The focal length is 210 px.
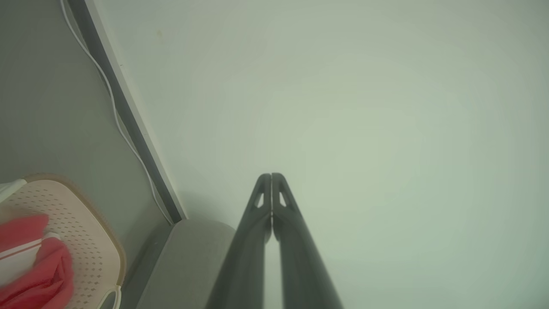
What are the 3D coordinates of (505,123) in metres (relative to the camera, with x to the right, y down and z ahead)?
(0.717, -0.124, 0.610)

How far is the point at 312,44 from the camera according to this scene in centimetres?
53.2

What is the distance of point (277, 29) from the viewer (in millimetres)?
516

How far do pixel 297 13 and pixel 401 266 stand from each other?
3.925 ft

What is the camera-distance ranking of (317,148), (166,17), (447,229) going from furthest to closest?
(447,229) > (317,148) > (166,17)

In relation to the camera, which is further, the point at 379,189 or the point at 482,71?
the point at 379,189

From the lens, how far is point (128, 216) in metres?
0.67

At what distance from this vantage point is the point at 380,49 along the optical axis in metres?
0.53

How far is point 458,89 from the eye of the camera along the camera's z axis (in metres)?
0.57

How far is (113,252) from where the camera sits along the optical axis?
43.4cm

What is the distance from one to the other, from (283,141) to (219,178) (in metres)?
0.29

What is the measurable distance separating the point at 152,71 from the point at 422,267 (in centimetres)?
142.6

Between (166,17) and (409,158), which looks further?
(409,158)

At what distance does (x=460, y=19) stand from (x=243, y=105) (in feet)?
1.96

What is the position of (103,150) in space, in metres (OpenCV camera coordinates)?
(-0.490, -0.036, 0.581)

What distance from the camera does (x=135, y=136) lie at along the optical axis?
2.266ft

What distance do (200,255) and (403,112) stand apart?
75.1 cm

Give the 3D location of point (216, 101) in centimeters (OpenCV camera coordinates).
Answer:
(-17.3, -18.4, 62.4)

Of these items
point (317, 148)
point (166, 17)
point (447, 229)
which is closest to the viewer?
point (166, 17)

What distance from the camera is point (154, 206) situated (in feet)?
2.62

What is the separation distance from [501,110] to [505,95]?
0.05 m

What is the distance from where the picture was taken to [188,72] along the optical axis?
580 millimetres

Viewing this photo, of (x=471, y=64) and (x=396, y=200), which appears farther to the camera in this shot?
(x=396, y=200)
